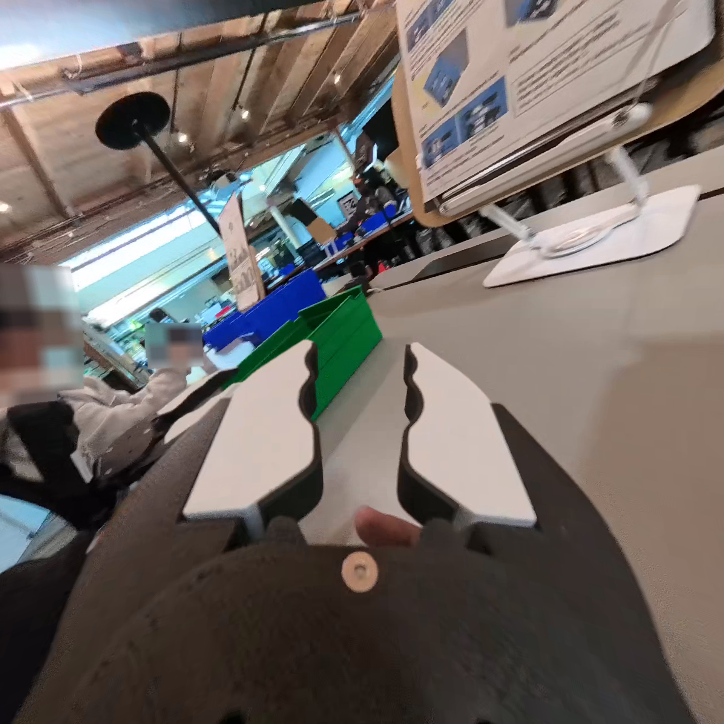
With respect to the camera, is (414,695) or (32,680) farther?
(32,680)

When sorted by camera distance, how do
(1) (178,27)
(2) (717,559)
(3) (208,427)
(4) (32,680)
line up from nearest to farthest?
(3) (208,427) < (2) (717,559) < (4) (32,680) < (1) (178,27)

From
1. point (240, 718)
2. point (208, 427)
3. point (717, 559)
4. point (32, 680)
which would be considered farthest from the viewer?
point (32, 680)

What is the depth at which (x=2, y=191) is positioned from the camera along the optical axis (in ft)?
12.197

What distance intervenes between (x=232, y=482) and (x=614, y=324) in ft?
1.099

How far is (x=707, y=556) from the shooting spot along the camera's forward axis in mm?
136

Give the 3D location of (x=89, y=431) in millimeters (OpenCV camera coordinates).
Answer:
(-667, 169, 743)

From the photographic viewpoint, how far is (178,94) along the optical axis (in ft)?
13.698

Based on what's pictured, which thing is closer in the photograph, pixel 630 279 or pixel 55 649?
pixel 55 649

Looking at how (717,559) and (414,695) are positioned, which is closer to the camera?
(414,695)

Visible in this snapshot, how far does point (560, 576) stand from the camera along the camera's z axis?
5.4 cm

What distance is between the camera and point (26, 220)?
172.34 inches

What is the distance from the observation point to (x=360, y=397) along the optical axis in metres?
0.430

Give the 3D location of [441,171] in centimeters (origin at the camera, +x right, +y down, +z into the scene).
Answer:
(10.8, -25.9, 41.3)

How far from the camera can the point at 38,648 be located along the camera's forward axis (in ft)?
0.842

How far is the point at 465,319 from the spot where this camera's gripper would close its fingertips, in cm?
33.5

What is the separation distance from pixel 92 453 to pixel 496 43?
1.066 m

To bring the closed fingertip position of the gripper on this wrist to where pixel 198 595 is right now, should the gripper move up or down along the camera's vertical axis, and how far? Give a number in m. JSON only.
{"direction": "down", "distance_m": 0.043}

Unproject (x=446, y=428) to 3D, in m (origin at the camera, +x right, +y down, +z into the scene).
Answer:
(0.023, 0.018, 0.084)

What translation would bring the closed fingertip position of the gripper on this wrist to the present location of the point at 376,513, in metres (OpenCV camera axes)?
(0.008, 0.089, 0.019)

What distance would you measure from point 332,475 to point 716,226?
462 mm

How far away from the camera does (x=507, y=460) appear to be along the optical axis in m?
0.075

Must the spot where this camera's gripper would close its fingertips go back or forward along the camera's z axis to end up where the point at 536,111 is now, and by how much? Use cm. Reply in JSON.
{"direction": "forward", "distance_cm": 16.5}

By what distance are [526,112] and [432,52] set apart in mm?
170

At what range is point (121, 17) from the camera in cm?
177.1

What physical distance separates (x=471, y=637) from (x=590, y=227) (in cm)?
53.9

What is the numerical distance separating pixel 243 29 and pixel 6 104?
261.9 cm
